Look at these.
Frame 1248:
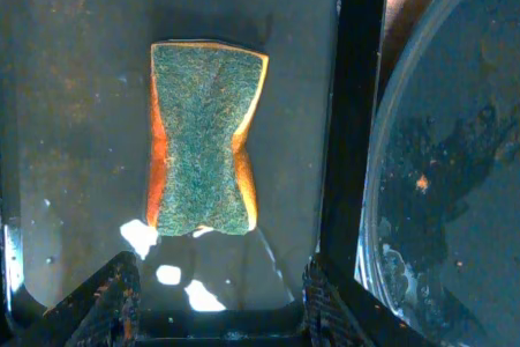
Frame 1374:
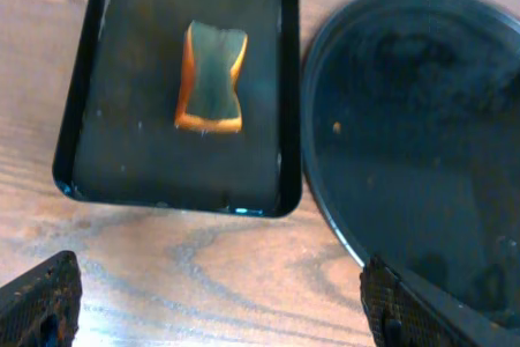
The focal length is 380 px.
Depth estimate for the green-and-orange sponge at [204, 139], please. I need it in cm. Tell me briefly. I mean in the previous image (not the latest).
16.7cm.
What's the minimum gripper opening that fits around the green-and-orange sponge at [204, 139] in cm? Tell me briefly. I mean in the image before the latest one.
About 4.3cm.
